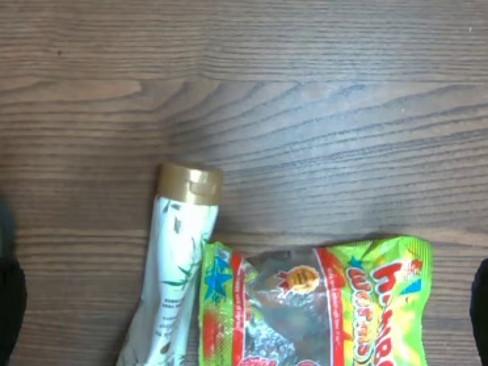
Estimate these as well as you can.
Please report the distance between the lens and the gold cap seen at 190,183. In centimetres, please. 30.3
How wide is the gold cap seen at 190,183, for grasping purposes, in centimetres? 2.7
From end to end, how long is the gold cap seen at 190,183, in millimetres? 45
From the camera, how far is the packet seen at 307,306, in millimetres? 306
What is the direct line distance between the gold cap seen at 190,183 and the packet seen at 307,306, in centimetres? 12.2
